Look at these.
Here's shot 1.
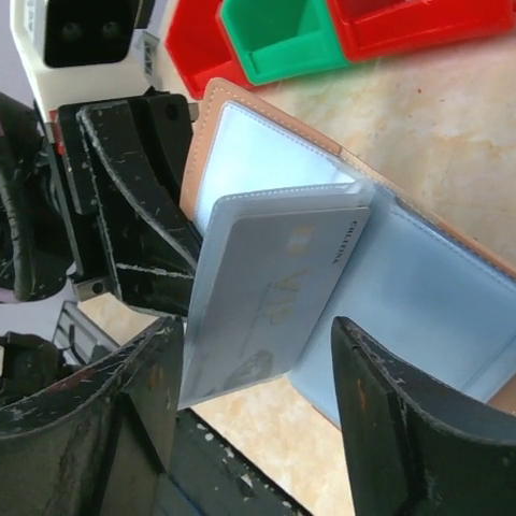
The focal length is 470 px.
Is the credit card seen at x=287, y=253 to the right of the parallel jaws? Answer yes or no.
yes
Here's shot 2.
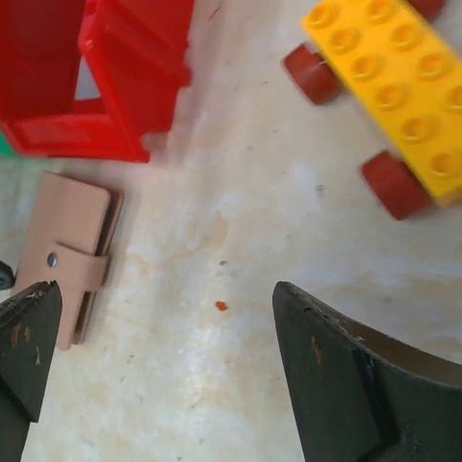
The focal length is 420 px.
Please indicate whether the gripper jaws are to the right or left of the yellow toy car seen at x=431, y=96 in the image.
left
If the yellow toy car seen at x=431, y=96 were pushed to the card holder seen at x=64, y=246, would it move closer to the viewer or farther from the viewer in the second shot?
farther
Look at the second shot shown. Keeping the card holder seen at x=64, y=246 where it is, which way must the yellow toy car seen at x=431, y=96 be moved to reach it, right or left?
left
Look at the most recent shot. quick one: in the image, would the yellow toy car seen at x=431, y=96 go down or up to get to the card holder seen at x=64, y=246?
down
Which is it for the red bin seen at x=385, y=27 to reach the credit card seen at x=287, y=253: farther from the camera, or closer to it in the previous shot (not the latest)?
closer
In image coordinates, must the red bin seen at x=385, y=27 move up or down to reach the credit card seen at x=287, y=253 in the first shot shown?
down
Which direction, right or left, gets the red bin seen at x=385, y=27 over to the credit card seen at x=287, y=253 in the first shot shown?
left
